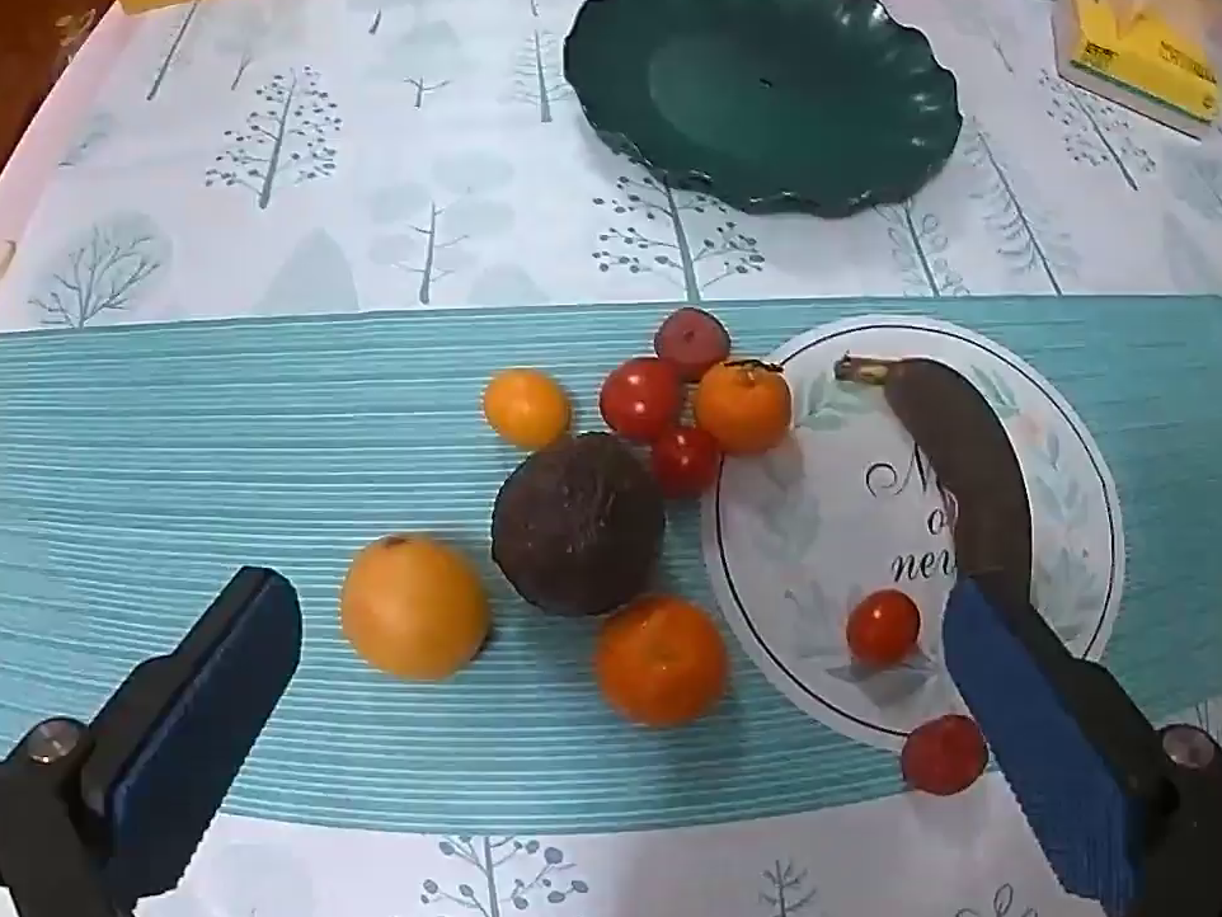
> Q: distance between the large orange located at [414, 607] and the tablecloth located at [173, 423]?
about 16.9cm
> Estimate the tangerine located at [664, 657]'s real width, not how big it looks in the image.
about 4.5cm
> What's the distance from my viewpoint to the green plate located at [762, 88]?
about 44.7cm
